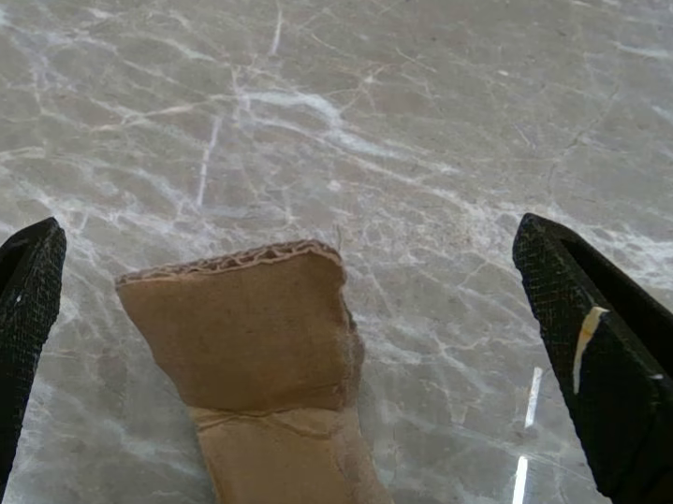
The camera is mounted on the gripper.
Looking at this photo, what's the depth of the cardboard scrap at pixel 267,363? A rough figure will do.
12 cm

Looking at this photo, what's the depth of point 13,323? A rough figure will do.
8 cm

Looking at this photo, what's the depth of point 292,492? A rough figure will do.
13 cm

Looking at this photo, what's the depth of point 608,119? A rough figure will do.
21 cm

